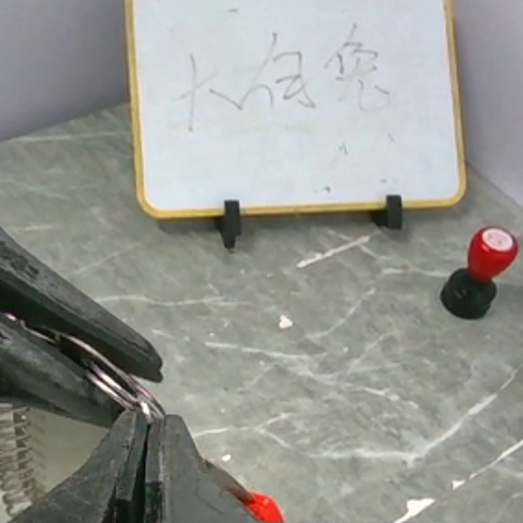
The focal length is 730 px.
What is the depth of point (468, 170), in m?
0.728
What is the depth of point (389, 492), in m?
0.507
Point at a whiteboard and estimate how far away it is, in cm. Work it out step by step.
Pixel: (286, 94)
Edges: (131, 100), (455, 87)
Size in the image = sqrt((455 - 131)^2 + (100 - 87)^2) = 324 px
Actual size ≈ 29.7 cm
Distance from the camera = focal length * actual size / size in the image = 730 * 29.7 / 324 = 66.9 cm
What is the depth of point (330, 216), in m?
0.672
